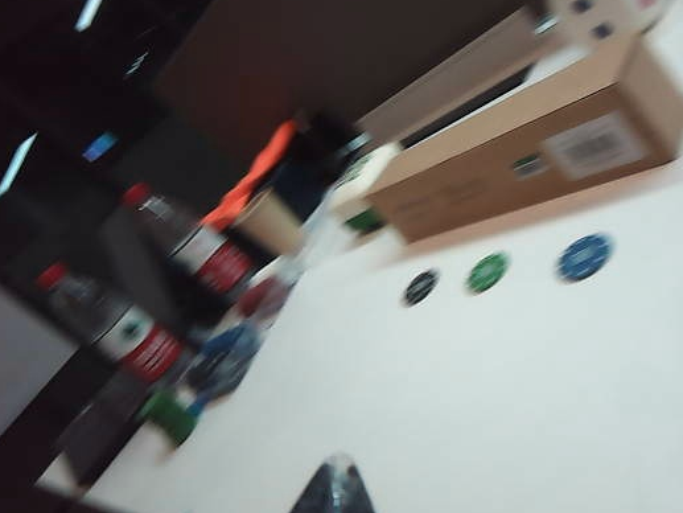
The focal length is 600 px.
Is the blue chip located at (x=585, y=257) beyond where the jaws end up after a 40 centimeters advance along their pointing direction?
No.
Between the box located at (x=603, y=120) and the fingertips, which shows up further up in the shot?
The box located at (x=603, y=120).
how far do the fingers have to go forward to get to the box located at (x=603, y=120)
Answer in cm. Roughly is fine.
About 31 centimeters.
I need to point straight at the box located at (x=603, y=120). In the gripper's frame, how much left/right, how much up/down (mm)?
138 millimeters right; 61 millimeters down.
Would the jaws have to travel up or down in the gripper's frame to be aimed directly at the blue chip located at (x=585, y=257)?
Down.
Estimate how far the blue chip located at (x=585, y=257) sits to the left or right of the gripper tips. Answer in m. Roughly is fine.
0.12 meters right.
